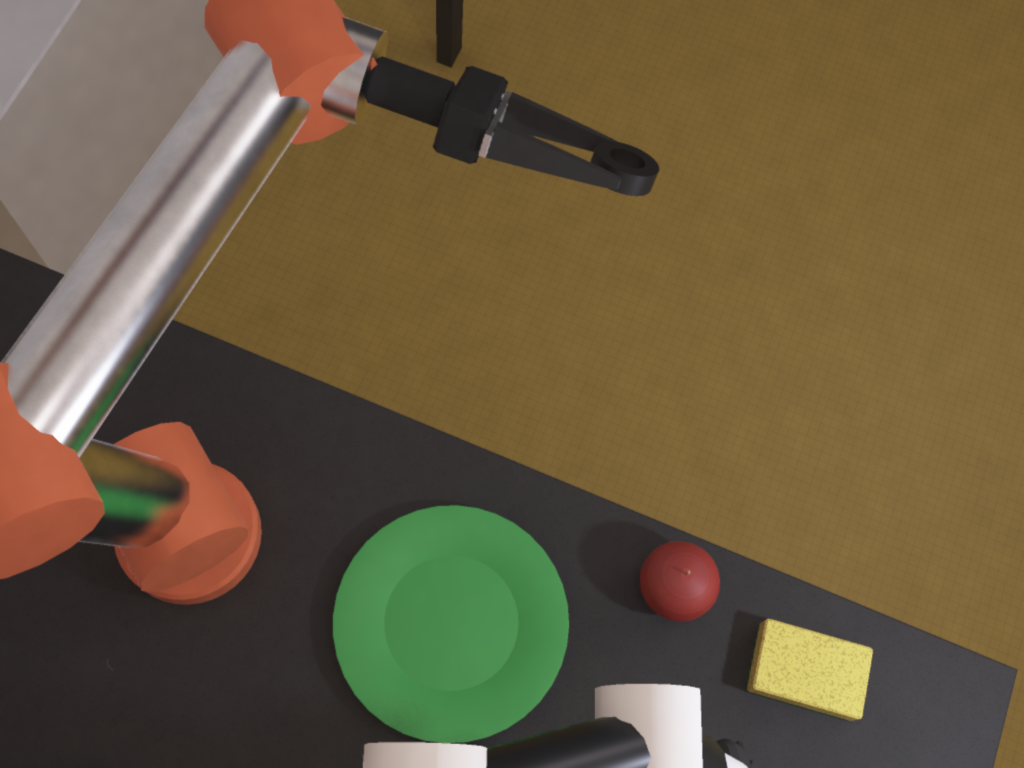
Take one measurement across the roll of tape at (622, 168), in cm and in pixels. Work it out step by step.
Actual span ≈ 5.6 cm
Edge pixels: (591, 158), (655, 179)
Span in pixels = √((655 − 591)² + (179 − 158)²) = 67 px
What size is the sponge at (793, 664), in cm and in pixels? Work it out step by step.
Actual span ≈ 11.2 cm
Edge pixels: (752, 653), (866, 686)
Span in pixels = √((866 − 752)² + (686 − 653)²) = 119 px
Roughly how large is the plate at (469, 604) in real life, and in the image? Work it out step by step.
Actual span ≈ 22.8 cm
Edge pixels: (367, 708), (534, 540)
Span in pixels = √((534 − 367)² + (708 − 540)²) = 237 px
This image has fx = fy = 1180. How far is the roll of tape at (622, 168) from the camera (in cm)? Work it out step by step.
Distance = focal length × actual span ÷ span in pixels = 1180 × 5.6 ÷ 67 = 98.6 cm
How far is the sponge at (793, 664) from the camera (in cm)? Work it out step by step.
Distance = focal length × actual span ÷ span in pixels = 1180 × 11.2 ÷ 119 = 111.1 cm
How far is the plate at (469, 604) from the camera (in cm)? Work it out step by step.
Distance = focal length × actual span ÷ span in pixels = 1180 × 22.8 ÷ 237 = 113.5 cm
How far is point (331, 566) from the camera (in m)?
1.17
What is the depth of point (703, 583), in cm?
112.1
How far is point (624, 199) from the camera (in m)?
2.24
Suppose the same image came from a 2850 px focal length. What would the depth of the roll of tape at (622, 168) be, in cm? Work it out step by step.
Distance = focal length × actual span ÷ span in pixels = 2850 × 5.6 ÷ 67 = 238.2 cm
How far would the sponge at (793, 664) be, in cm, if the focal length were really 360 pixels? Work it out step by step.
Distance = focal length × actual span ÷ span in pixels = 360 × 11.2 ÷ 119 = 33.9 cm
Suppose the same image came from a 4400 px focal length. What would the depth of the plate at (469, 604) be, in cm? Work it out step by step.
Distance = focal length × actual span ÷ span in pixels = 4400 × 22.8 ÷ 237 = 423.3 cm
